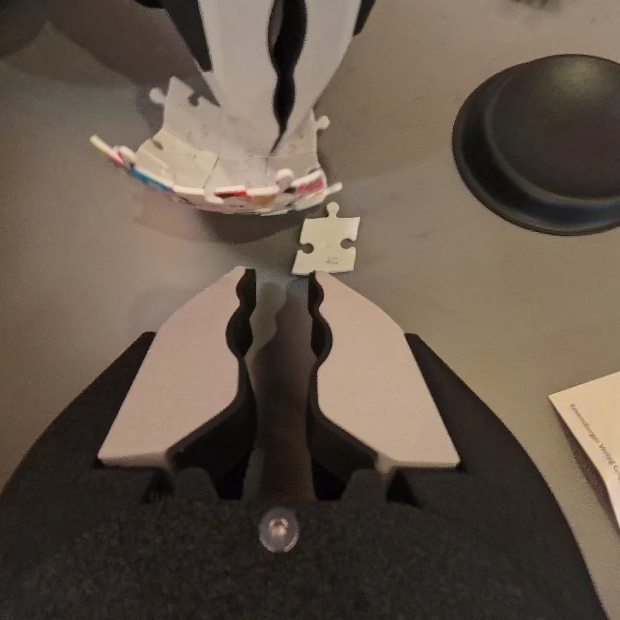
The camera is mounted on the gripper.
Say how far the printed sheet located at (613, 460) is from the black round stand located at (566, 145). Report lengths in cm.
12.6 cm

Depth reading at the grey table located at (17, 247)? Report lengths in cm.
15.9 cm

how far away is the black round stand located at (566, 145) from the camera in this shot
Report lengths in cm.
14.9 cm

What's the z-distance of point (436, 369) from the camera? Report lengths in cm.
8.6 cm

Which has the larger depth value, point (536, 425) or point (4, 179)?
point (4, 179)

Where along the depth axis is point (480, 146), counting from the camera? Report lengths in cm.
15.4 cm

